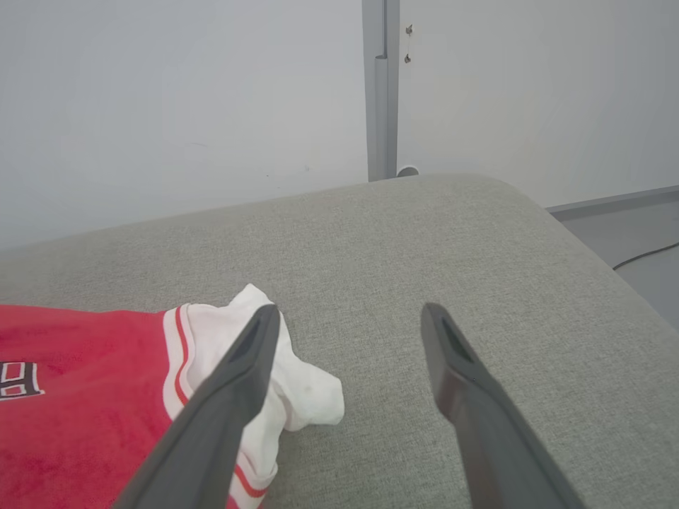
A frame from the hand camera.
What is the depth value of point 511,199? approx. 0.391 m
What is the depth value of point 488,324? approx. 0.255 m
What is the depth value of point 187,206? approx. 0.562 m
